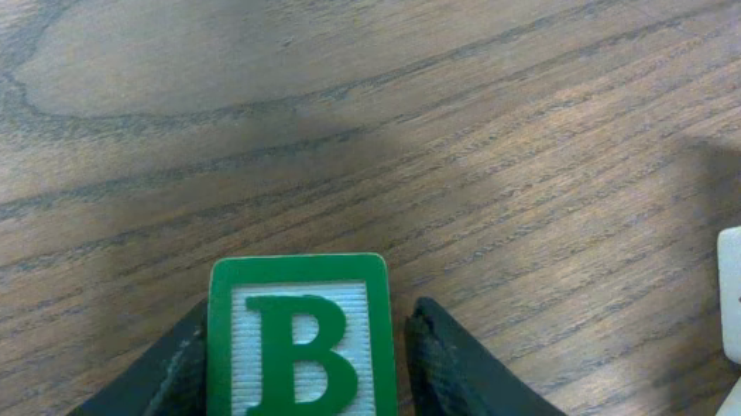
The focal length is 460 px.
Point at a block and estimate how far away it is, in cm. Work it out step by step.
Pixel: (301, 339)
Endpoints: (208, 334), (391, 334)
Apparent span = 391 - 208 = 183 px
True span ≈ 3.1 cm
Depth = focal length × true span / apparent span = 460 × 3.1 / 183 = 7.8 cm
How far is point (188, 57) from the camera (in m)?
0.124
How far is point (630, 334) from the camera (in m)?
0.102
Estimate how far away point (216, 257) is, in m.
0.108
